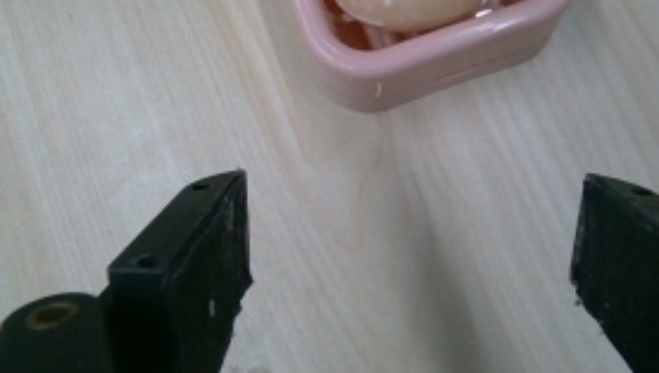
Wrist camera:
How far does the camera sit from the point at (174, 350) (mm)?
Somewhere near 70 millimeters.
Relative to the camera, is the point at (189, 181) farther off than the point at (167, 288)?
Yep
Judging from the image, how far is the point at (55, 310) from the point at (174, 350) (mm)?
Approximately 16 millimeters.
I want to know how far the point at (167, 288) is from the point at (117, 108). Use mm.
Looks like 137 millimeters.
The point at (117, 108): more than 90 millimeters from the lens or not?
Yep
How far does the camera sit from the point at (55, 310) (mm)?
Estimated at 68 millimeters.
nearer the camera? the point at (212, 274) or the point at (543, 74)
The point at (212, 274).
